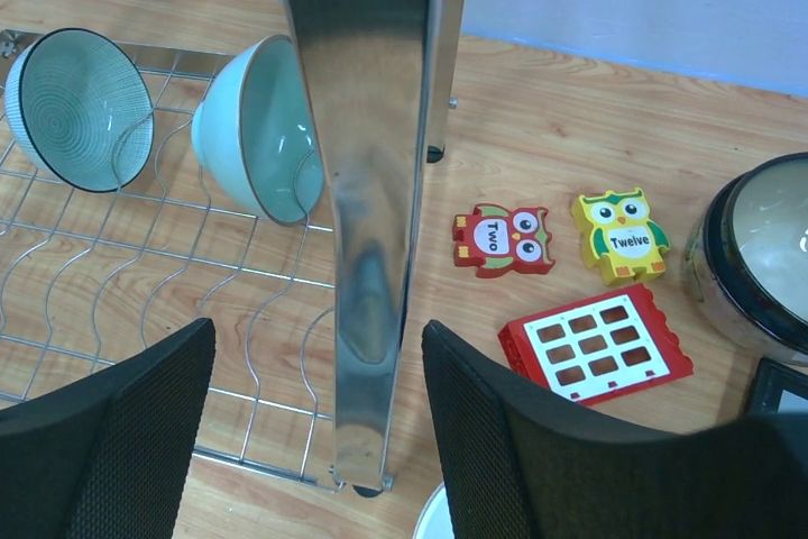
**Question:** If the camera were level and pointing due south, would the bowl seen at column 77, row 106 be toward the west or east?
**Answer:** East.

**Question:** Compared with the spot now at the image centre, does the bowl seen at column 77, row 106 slip out of the picture later or earlier when the camera turns right?
**Answer:** Earlier.

